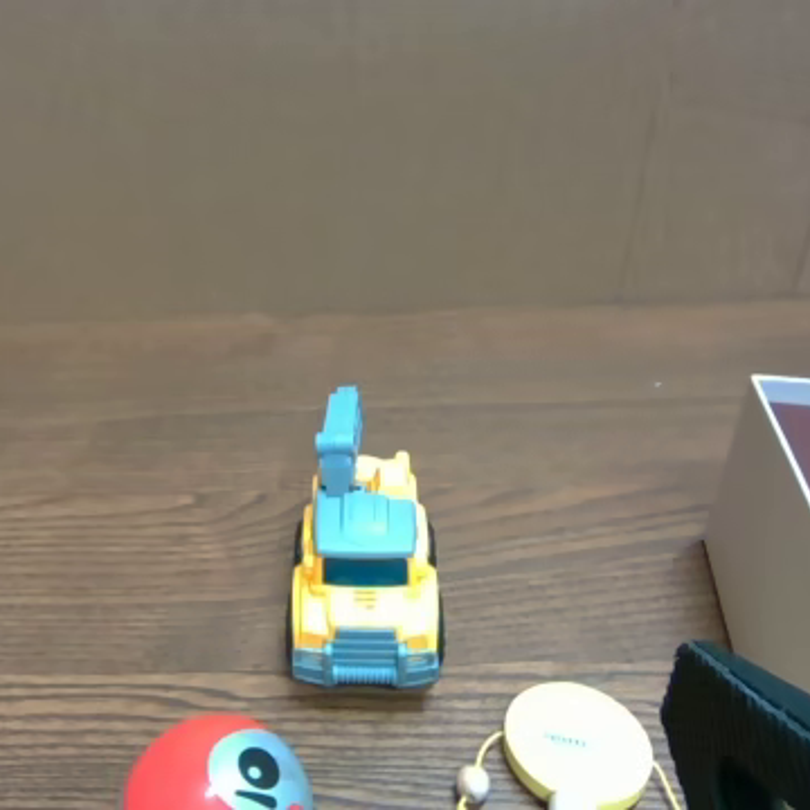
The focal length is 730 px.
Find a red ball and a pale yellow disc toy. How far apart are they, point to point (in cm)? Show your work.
Red ball: at (223, 772), depth ≈ 20.3 cm
Pale yellow disc toy: at (563, 739), depth ≈ 26.0 cm
Offset in the image plane ≈ 11.6 cm
Depth offset = 26.0 - 20.3 = 5.7 cm
Straight-line distance = √(offset in the image plane² + depth offset²) = √(11.6² + 5.7²) = 12.9 cm
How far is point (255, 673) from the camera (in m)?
0.301
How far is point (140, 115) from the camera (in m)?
0.540
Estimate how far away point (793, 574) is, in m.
0.249
